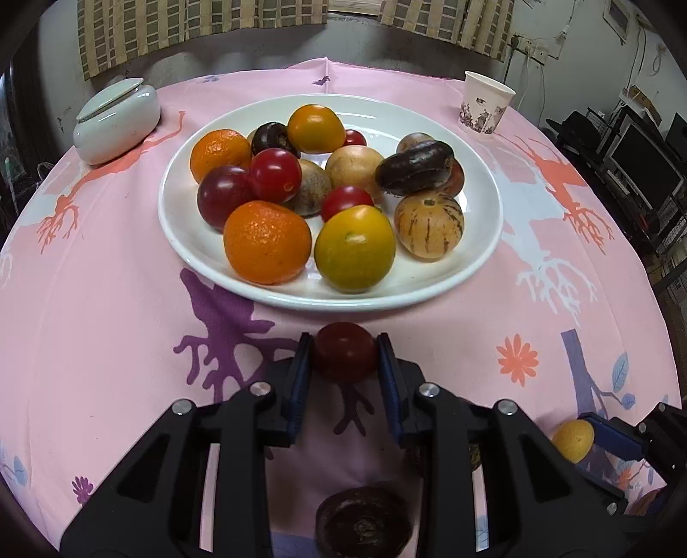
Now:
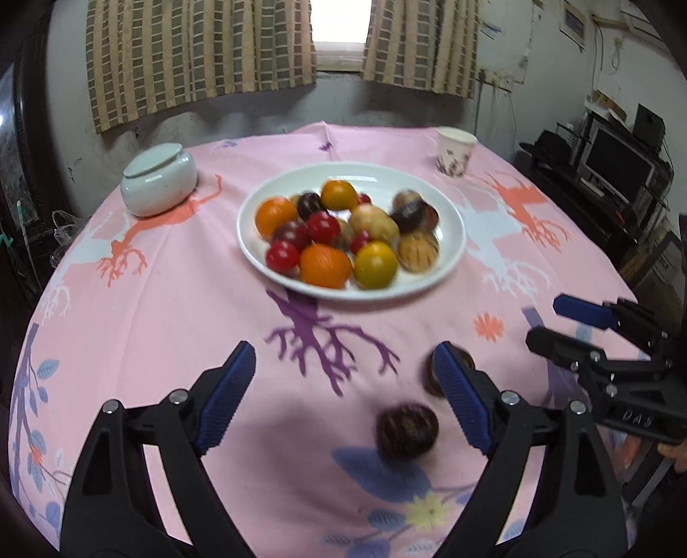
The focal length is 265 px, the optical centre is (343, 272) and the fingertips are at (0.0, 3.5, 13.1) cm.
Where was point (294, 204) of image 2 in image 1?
[249, 140]
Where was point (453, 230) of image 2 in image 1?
[485, 199]
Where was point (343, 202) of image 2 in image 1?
[320, 139]
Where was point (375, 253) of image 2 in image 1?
[357, 224]
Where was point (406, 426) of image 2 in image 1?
[362, 533]
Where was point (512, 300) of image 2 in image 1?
[551, 316]
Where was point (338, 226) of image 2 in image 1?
[298, 172]
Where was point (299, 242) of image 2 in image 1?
[232, 197]
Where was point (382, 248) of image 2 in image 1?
[371, 215]
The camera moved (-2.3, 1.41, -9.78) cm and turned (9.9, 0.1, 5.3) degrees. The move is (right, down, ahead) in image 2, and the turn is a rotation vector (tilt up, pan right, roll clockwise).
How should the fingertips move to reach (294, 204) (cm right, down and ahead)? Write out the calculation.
Same point in image 1: (249, 140)
Lens distortion: too large to triangulate
Estimated depth: about 28.9 cm
Right of the camera: about -5.6 cm
Down from the camera: about -7.8 cm
From the fingertips = (right, down, depth) - fingertips = (-5.6, -7.8, 28.9) - (0.0, 3.5, 13.1) = (-5.6, -11.3, 15.8) cm
Would closing now pinch that exact spot? no
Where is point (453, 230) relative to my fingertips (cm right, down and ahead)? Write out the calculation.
Same point in image 1: (485, 199)
Lens distortion: too large to triangulate
Estimated depth: about 28.1 cm
Right of the camera: about 12.6 cm
Down from the camera: about -4.8 cm
From the fingertips = (right, down, depth) - fingertips = (12.6, -4.8, 28.1) - (0.0, 3.5, 13.1) = (12.6, -8.3, 15.0) cm
Would closing now pinch that exact spot? no
